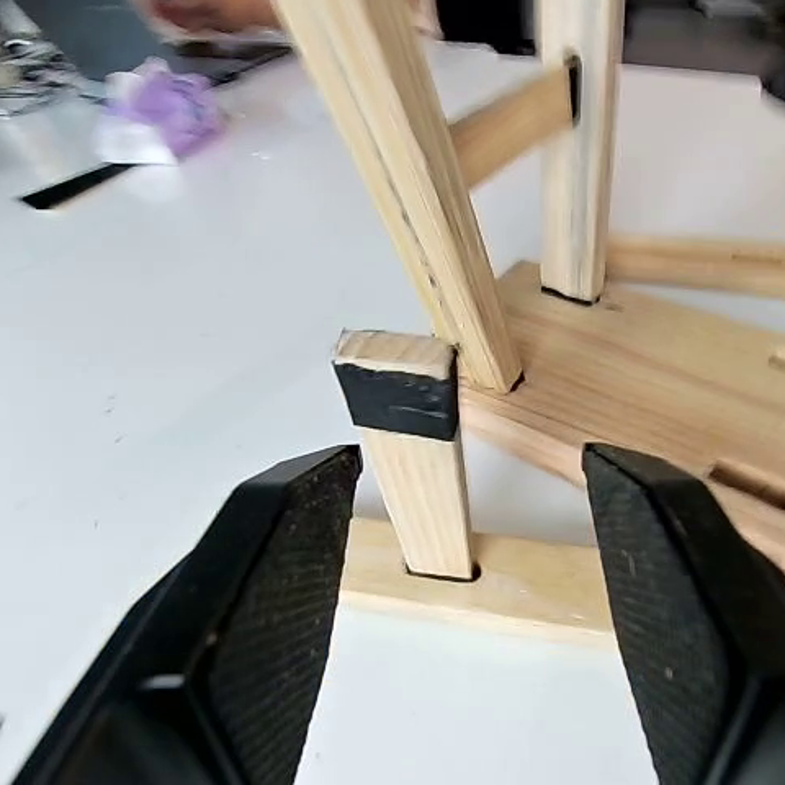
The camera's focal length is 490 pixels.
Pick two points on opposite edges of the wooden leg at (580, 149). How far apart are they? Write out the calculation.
Physical span ≈ 3.5 cm
Edge pixels: (546, 147), (612, 151)
Span in the image = √((612 - 546)² + (151 - 147)²) = 66 px
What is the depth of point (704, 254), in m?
0.335
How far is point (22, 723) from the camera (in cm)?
18.4
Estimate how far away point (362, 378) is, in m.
0.118
